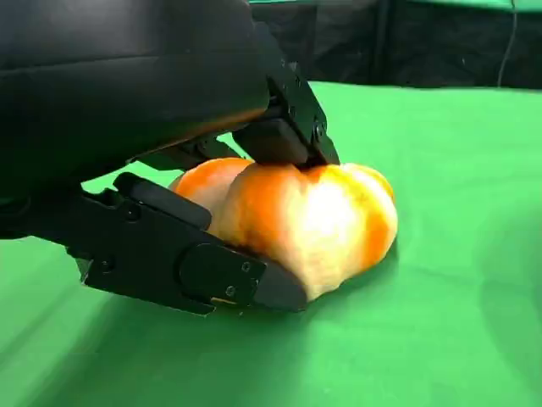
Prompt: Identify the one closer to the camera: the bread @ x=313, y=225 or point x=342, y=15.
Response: the bread @ x=313, y=225

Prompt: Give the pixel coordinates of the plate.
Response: This photo doesn't show any plate.

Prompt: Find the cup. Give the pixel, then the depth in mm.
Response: I'd need a view that shows the cup, and this one doesn't.

